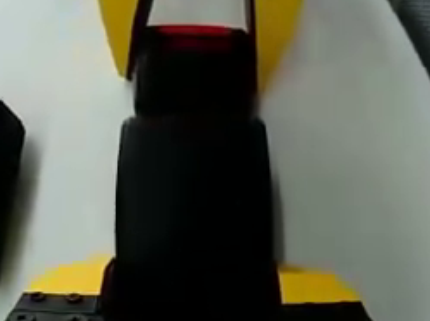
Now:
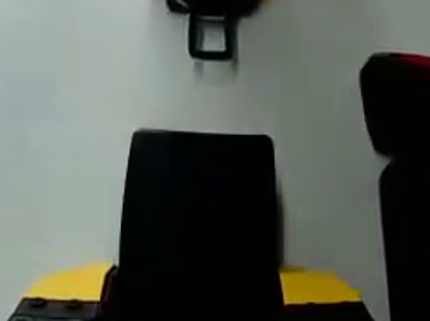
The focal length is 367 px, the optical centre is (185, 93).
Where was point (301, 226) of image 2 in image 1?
[55, 185]
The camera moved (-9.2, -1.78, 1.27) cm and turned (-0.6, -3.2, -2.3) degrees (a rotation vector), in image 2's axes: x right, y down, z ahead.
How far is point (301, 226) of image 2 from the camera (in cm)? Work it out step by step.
Same point in image 1: (55, 185)
Lens distortion: too large to triangulate
Depth: about 13.1 cm
